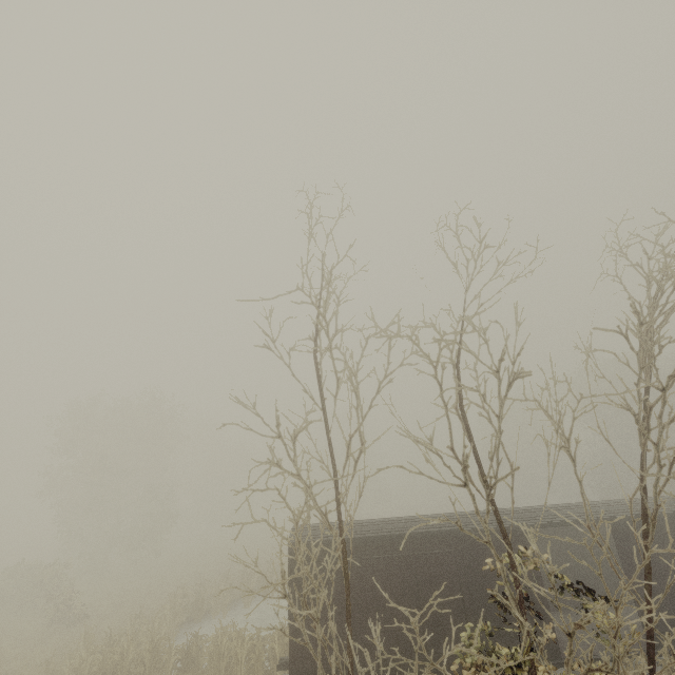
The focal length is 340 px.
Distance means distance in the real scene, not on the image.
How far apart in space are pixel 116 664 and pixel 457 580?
12959mm

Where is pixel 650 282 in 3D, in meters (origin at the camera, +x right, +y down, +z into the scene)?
(5.76, -1.02, 6.22)

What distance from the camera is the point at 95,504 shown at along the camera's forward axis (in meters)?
31.9

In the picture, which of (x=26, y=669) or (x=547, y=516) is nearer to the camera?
(x=547, y=516)

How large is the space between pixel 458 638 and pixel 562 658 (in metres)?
3.11

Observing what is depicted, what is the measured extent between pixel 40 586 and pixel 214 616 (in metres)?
13.1

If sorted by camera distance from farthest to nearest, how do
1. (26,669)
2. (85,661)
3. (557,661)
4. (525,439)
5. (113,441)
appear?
(525,439), (113,441), (26,669), (85,661), (557,661)

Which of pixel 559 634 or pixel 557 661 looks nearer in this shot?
pixel 557 661

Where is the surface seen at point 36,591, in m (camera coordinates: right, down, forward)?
(-19.75, 16.64, 22.14)

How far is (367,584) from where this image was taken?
10383mm

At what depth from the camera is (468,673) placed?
4.78m

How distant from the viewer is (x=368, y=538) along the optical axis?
1082cm

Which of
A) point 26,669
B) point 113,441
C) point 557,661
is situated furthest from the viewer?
point 113,441

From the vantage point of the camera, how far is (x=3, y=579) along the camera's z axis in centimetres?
2391

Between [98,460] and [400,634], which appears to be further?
[98,460]

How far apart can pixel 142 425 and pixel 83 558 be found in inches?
489
